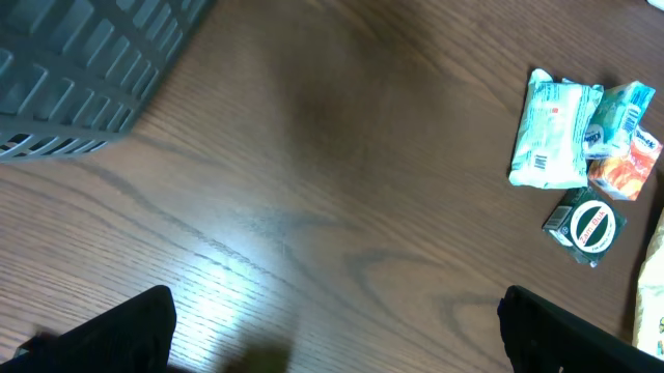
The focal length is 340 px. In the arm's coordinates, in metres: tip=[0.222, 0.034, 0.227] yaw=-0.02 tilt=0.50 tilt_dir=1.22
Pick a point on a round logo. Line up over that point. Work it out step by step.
Round logo: at (593, 219)
Spot straight below the gripper: (290, 223)
Error right in the picture ≈ 0.319 m
Error up in the picture ≈ 0.005 m
Picture right, in the arm's axes = (cos(yaw), sin(yaw)) = (cos(-0.02), sin(-0.02)) = (1.000, -0.020)
Picture up, in the arm's axes = (-sin(yaw), cos(yaw)) = (0.020, 1.000)
Move = error right × picture right + error up × picture up = 0.319 × (1.000, -0.020) + 0.005 × (0.020, 1.000) = (0.319, -0.001) m
Goal = tip + move = (0.222, 0.034) + (0.319, -0.001) = (0.541, 0.033) m
Distance to move = √(0.319² + (-0.001)²) = 0.319 m
Lined up already (within 0.02 m)? 0.319 ≥ 0.02, so no
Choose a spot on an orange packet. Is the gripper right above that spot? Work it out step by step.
Orange packet: at (618, 174)
Spot straight below the gripper: (290, 223)
Error right in the picture ≈ 0.342 m
Error up in the picture ≈ 0.053 m
Picture right, in the arm's axes = (cos(yaw), sin(yaw)) = (cos(-0.02), sin(-0.02)) = (1.000, -0.020)
Picture up, in the arm's axes = (-sin(yaw), cos(yaw)) = (0.020, 1.000)
Move = error right × picture right + error up × picture up = 0.342 × (1.000, -0.020) + 0.053 × (0.020, 1.000) = (0.343, 0.046) m
Goal = tip + move = (0.222, 0.034) + (0.343, 0.046) = (0.565, 0.080) m
Distance to move = √(0.343² + 0.046²) = 0.346 m
Lined up (within 0.02 m)? 0.346 ≥ 0.02, so no
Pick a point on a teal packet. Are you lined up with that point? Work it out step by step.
Teal packet: at (626, 102)
Spot straight below the gripper: (290, 223)
Error right in the picture ≈ 0.325 m
Error up in the picture ≈ 0.124 m
Picture right, in the arm's axes = (cos(yaw), sin(yaw)) = (cos(-0.02), sin(-0.02)) = (1.000, -0.020)
Picture up, in the arm's axes = (-sin(yaw), cos(yaw)) = (0.020, 1.000)
Move = error right × picture right + error up × picture up = 0.325 × (1.000, -0.020) + 0.124 × (0.020, 1.000) = (0.327, 0.117) m
Goal = tip + move = (0.222, 0.034) + (0.327, 0.117) = (0.549, 0.151) m
Distance to move = √(0.327² + 0.117²) = 0.347 m
Lined up (within 0.02 m)? 0.347 ≥ 0.02, so no
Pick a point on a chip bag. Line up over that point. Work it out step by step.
Chip bag: at (550, 167)
Spot straight below the gripper: (290, 223)
Error right in the picture ≈ 0.262 m
Error up in the picture ≈ 0.059 m
Picture right, in the arm's axes = (cos(yaw), sin(yaw)) = (cos(-0.02), sin(-0.02)) = (1.000, -0.020)
Picture up, in the arm's axes = (-sin(yaw), cos(yaw)) = (0.020, 1.000)
Move = error right × picture right + error up × picture up = 0.262 × (1.000, -0.020) + 0.059 × (0.020, 1.000) = (0.263, 0.054) m
Goal = tip + move = (0.222, 0.034) + (0.263, 0.054) = (0.485, 0.088) m
Distance to move = √(0.263² + 0.054²) = 0.268 m
Lined up already (within 0.02 m)? 0.268 ≥ 0.02, so no
